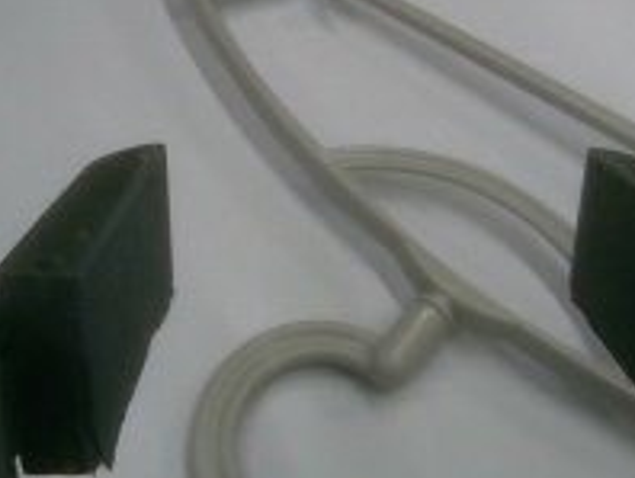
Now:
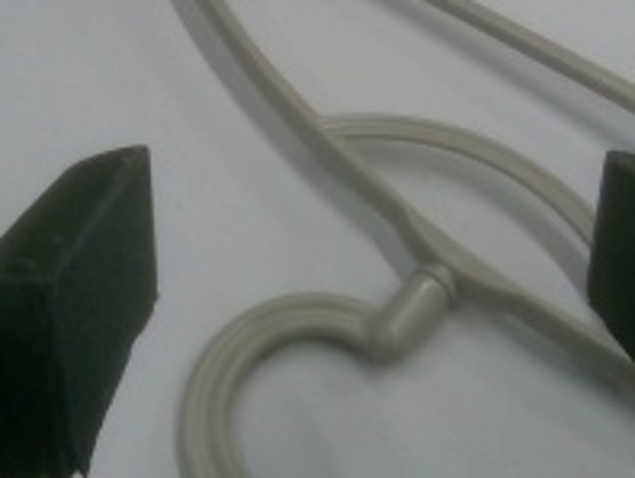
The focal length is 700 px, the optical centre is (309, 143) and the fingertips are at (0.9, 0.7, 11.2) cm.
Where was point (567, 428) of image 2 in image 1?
[561, 453]
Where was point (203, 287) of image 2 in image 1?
[210, 313]
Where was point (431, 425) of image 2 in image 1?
[430, 449]
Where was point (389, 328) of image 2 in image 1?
[390, 355]
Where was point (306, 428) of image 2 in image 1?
[310, 452]
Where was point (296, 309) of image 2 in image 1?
[301, 337]
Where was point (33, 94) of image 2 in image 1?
[45, 121]
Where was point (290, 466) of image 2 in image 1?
out of view
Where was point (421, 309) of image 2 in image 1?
[421, 336]
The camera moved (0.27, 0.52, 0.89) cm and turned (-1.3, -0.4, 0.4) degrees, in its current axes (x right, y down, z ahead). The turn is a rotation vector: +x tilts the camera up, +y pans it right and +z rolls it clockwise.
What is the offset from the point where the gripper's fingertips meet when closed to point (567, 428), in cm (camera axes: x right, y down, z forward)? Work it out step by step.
In image 1: (561, 453)
Lens distortion: small
Without the rotation = (561, 453) rotated by (1.3, 0.4, -0.4) degrees = (566, 433)
Shift in y = 433 - 428 = 5 px, too small to triangulate
Estimated depth ≈ 17.7 cm
Right of the camera = (x - centre x) × depth / focal length = (567 - 309) × 17.7 / 700 = 6.5 cm
Down from the camera = (y - centre y) × depth / focal length = (428 - 143) × 17.7 / 700 = 7.2 cm
Offset = (right, down, depth) - fingertips = (6.5, 7.2, 17.7) - (0.9, 0.7, 11.2) = (5.6, 6.5, 6.5) cm
Between the fingers? no
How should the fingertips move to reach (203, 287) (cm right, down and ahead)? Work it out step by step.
In image 1: (210, 313)
Lens distortion: small
Without the rotation = (210, 313) rotated by (1.3, 0.4, -0.4) degrees = (217, 297)
Shift in x = 217 - 203 = 14 px
Pixels from centre = 217 - 309 = -92 px
Depth = (focal length × move right - pixels from centre × move ahead) / shift = (700 × 0.27 - (-92) × 0.89) / 14 = (189 - (-81.88)) / 14 = 270.88 / 14 = 19.3 cm
Right of the camera = (x - centre x) × depth / focal length = (203 - 309) × 19.3 / 700 = -2.9 cm
Down from the camera = (y - centre y) × depth / focal length = (287 - 143) × 19.3 / 700 = 4.0 cm
Offset = (right, down, depth) - fingertips = (-2.9, 4.0, 19.3) - (0.9, 0.7, 11.2) = (-3.8, 3.3, 8.1) cm
Between the fingers? no
